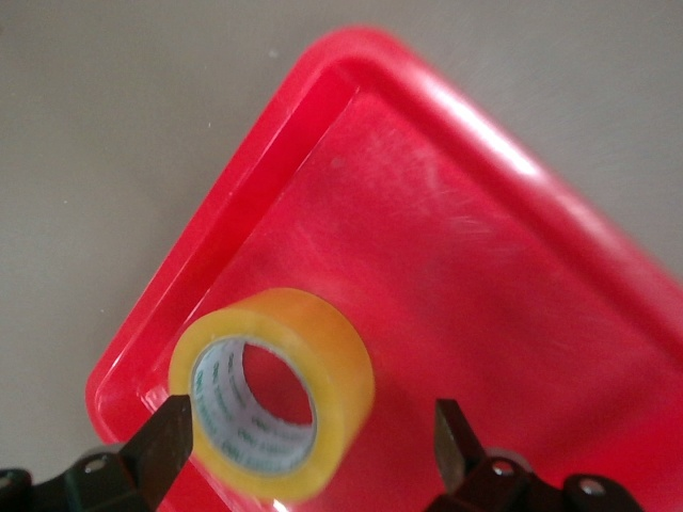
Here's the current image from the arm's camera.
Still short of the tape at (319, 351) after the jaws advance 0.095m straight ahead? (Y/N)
N
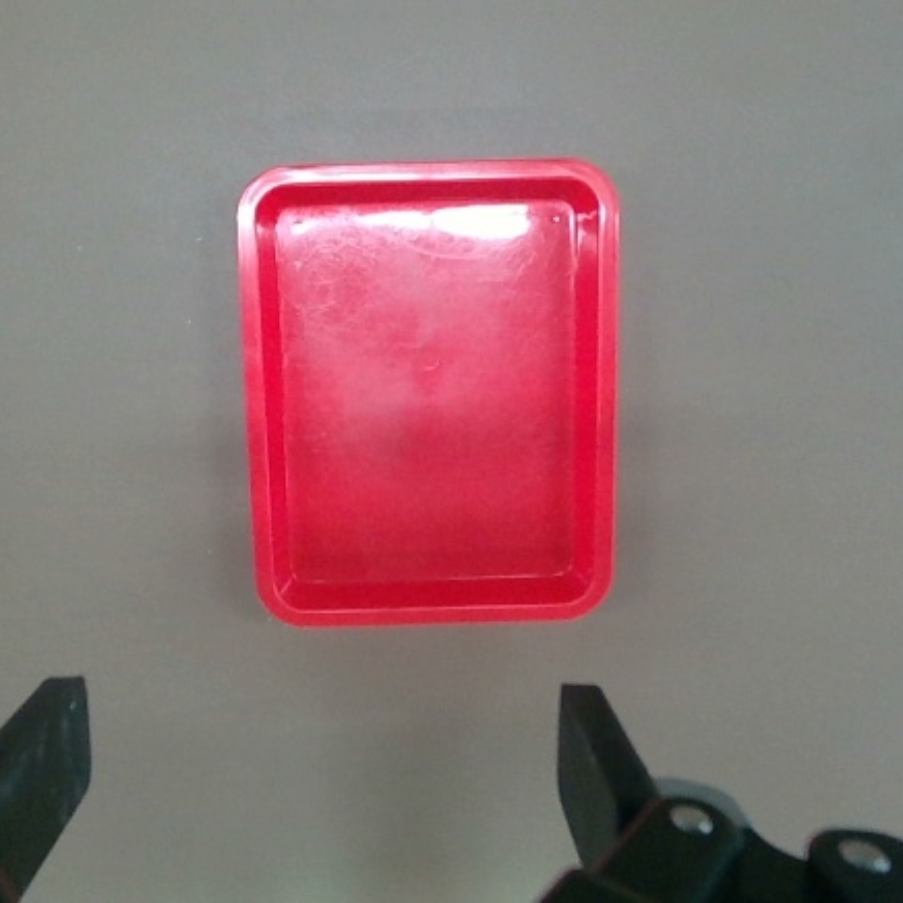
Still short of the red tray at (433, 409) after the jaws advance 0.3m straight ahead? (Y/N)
Y
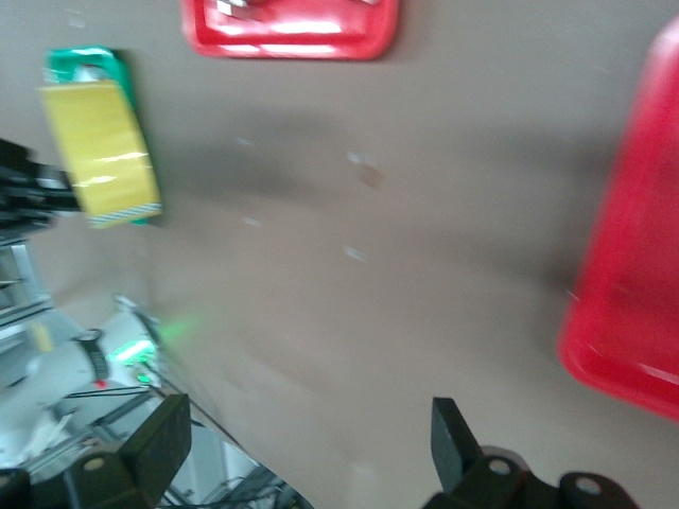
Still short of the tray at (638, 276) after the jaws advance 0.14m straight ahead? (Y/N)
Y
